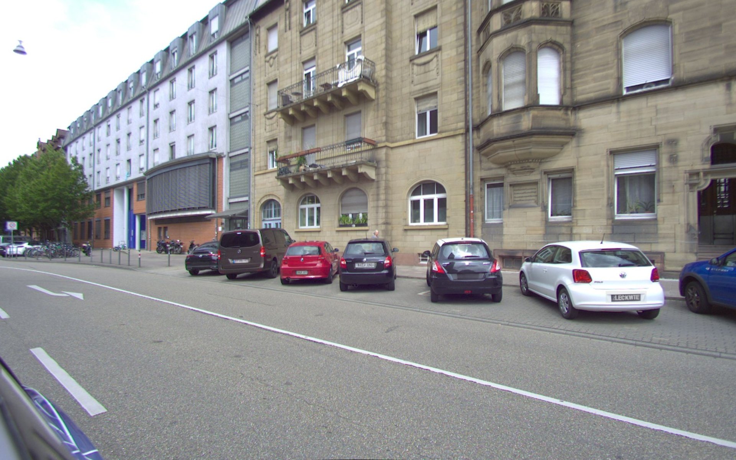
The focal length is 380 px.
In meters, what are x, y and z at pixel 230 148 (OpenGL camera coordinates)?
(-9.56, 5.63, -27.81)

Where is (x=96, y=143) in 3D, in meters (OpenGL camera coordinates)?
(-34.11, 10.70, -49.11)

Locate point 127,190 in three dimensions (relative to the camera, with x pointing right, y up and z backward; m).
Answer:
(-25.97, 4.09, -42.28)

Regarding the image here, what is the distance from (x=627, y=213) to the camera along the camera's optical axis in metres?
11.8

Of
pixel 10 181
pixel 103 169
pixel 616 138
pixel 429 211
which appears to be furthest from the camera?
pixel 10 181

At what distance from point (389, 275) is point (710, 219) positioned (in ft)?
35.8

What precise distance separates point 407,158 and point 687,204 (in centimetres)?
977

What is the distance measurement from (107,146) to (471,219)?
157 ft

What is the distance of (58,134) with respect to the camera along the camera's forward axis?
62547mm

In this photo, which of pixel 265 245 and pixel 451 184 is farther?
pixel 451 184

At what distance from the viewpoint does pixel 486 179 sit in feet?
48.2

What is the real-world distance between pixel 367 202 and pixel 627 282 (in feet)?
41.1

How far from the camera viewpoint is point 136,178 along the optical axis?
129 feet

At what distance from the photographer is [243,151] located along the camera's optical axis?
86.7 feet

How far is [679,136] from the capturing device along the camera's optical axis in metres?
10.8

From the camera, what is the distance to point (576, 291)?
706cm

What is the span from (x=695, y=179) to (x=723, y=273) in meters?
5.03

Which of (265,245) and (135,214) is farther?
(135,214)

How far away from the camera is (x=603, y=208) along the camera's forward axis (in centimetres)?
1201

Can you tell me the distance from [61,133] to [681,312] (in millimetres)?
80292

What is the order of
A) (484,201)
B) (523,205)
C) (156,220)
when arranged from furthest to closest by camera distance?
(156,220) → (484,201) → (523,205)

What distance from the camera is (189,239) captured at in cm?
3100

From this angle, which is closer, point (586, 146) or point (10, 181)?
point (586, 146)
